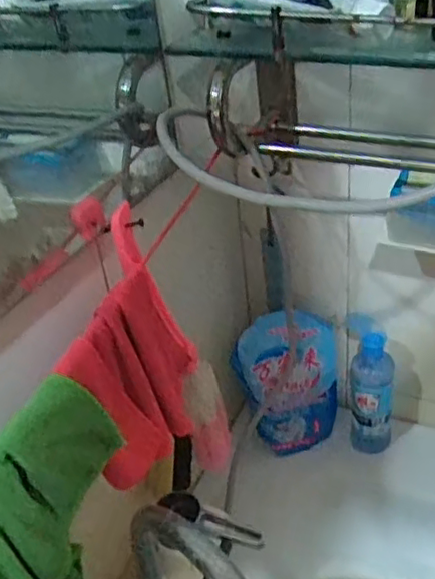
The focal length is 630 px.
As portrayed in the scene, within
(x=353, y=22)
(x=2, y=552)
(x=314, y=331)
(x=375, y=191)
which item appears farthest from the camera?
(x=314, y=331)

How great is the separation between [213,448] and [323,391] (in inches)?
7.40

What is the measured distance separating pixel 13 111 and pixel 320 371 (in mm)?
453

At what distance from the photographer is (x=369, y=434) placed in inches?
28.48

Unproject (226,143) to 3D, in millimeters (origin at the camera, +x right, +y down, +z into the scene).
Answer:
(9, -124, 541)

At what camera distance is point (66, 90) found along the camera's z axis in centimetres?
76.7

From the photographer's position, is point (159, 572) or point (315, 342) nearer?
point (159, 572)

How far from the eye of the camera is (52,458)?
0.400m

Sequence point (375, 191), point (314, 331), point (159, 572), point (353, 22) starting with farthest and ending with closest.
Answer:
1. point (314, 331)
2. point (375, 191)
3. point (159, 572)
4. point (353, 22)

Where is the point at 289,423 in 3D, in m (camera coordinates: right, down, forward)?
(0.087, 0.160, 0.747)

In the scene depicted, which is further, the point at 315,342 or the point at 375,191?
the point at 315,342

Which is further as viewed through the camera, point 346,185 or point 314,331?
point 314,331

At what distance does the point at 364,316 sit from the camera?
0.724m

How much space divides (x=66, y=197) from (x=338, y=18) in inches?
15.50

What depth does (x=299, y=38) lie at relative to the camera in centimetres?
47.8

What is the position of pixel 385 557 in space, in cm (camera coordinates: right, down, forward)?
(19.5, 31.1, 71.0)

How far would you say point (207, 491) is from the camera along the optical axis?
2.242 feet

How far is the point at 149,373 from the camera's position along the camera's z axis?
1.582 ft

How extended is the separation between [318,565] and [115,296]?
0.474 meters

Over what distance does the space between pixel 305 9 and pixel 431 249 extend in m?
0.239

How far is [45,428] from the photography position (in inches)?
15.44

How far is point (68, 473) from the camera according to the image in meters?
0.412
